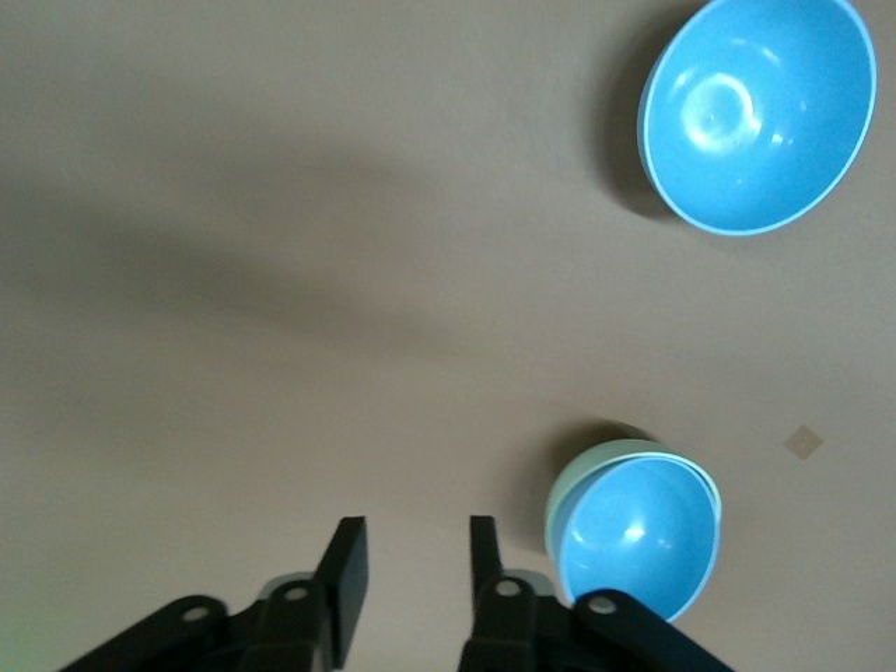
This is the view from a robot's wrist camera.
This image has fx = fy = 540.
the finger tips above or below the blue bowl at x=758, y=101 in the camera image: below
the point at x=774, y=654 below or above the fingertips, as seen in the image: below
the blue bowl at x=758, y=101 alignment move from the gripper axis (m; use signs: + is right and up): [0.205, 0.199]
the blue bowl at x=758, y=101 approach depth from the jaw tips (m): 0.198
